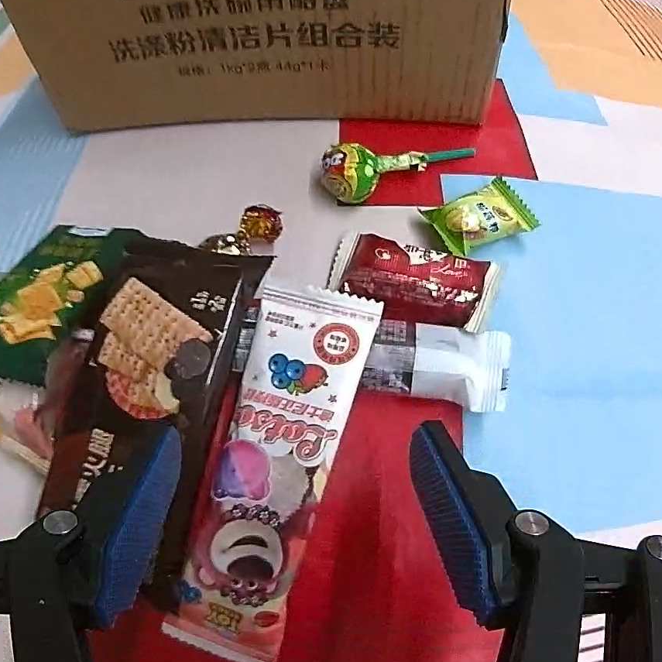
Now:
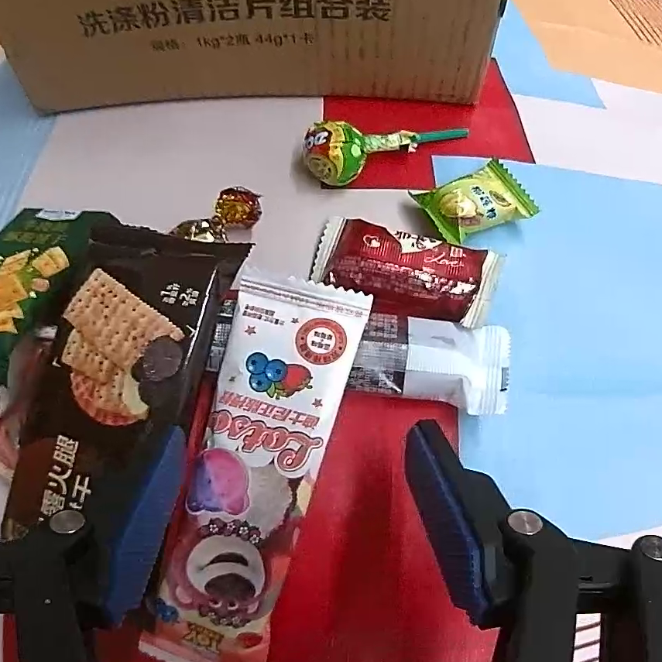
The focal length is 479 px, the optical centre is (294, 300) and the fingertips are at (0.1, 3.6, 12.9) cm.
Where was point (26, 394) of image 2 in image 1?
[63, 391]
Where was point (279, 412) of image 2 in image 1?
[298, 407]
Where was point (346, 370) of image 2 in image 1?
[359, 370]
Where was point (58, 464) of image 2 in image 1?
[93, 455]
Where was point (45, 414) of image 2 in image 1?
[80, 410]
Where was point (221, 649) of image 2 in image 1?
[239, 629]
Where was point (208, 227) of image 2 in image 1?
[234, 241]
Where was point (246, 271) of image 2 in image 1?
[268, 281]
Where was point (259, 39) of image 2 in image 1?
[279, 66]
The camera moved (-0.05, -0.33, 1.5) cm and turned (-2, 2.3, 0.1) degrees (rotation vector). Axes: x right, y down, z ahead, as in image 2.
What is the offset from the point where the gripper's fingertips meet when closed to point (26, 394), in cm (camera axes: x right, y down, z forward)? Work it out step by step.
Match in image 1: (63, 391)
Lens distortion: too large to triangulate
Depth by eye ≈ 13.7 cm
Right of the camera ≈ -8.8 cm
Down from the camera ≈ 3.1 cm
From the fingertips = (right, down, depth) − fingertips = (-8.8, 3.1, 13.7) − (0.1, 3.6, 12.9) = (-8.9, -0.5, 0.8) cm
If I closed now, would that point be between the fingertips? no
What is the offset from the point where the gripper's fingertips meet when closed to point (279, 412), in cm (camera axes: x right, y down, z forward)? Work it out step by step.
Match in image 1: (298, 407)
Lens distortion: small
Without the rotation = (298, 407) rotated by (2, -2.3, -0.1) degrees = (279, 390)
Disparity in y = 390 − 412 = -22 px
Pixels from centre = 390 − 300 = 90 px
Depth = (focal length × move down − pixels from centre × move ahead) ÷ disparity = (479 × (-0.33) − 90 × 1.5) ÷ (-22) = (-158.07 − 135) ÷ (-22) = -293.07 ÷ (-22) = 13.3 cm
Right of the camera = (x − centre x) × depth ÷ focal length = (279 − 294) × 13.3 ÷ 479 = -0.4 cm
Down from the camera = (y − centre y) × depth ÷ focal length = (412 − 300) × 13.3 ÷ 479 = 3.1 cm
From the fingertips = (right, down, depth) − fingertips = (-0.4, 3.1, 13.3) − (0.1, 3.6, 12.9) = (-0.5, -0.5, 0.4) cm
If I closed now, would that point be between the fingertips? yes
